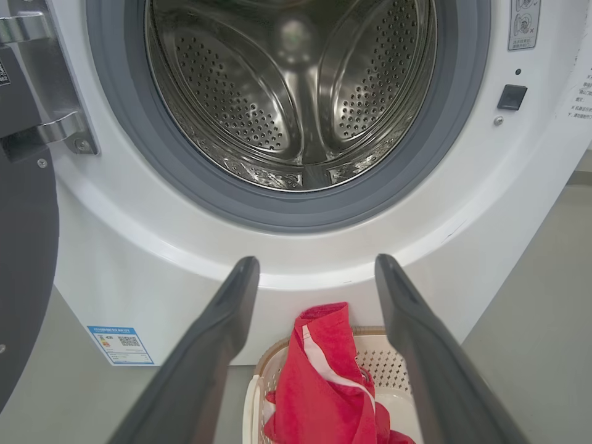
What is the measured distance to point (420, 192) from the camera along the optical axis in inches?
12.66

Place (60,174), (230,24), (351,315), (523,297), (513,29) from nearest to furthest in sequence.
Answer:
1. (513,29)
2. (60,174)
3. (351,315)
4. (230,24)
5. (523,297)

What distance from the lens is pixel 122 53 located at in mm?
243

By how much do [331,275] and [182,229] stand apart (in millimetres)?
190

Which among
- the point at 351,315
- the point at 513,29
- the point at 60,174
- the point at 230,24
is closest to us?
the point at 513,29

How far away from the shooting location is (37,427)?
0.453 meters

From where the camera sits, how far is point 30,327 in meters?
0.259

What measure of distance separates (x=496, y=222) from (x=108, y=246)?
17.17 inches

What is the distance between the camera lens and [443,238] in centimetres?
34.2

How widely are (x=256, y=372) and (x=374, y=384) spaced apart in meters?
0.213

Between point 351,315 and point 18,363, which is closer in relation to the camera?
point 18,363

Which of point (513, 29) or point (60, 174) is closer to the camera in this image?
point (513, 29)

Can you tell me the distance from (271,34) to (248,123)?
0.170 m

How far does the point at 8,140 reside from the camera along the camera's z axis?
22.1 cm

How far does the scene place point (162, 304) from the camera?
0.406m

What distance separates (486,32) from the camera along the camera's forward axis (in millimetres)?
226

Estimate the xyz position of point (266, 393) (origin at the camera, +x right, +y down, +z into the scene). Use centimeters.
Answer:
(-3.6, 21.9, 38.7)

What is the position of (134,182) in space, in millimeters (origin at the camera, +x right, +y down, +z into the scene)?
(-164, -40, 314)

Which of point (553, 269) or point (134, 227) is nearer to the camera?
point (134, 227)

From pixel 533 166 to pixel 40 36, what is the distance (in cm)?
44.5

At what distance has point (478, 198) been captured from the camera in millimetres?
315

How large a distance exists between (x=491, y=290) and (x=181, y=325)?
17.17 inches

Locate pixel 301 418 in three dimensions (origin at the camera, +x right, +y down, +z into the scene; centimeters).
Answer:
(0.7, 22.0, 33.7)
